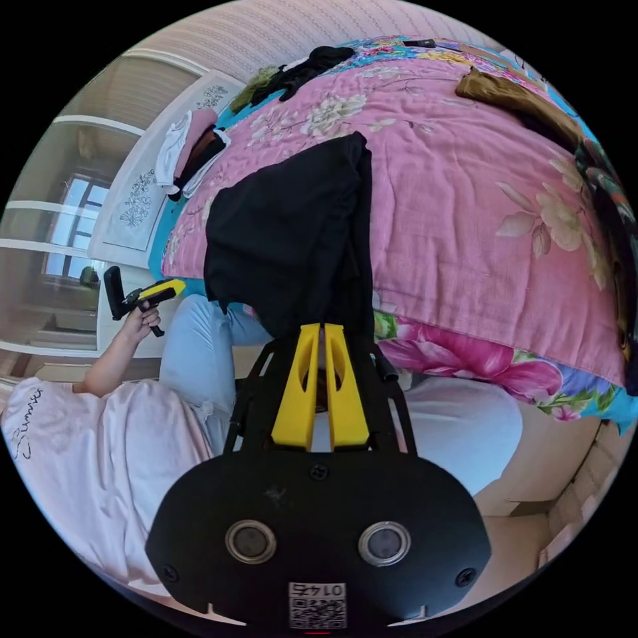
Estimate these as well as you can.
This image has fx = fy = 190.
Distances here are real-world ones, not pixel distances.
From pixel (212, 310) to pixel (480, 357) it is 509 mm.
From pixel (443, 438) to pixel (453, 426) it is 14 mm.
From pixel (407, 230) to pixel (162, 372) it is 472 mm.
Pixel (407, 230) appears at a camera distance of 147 mm.
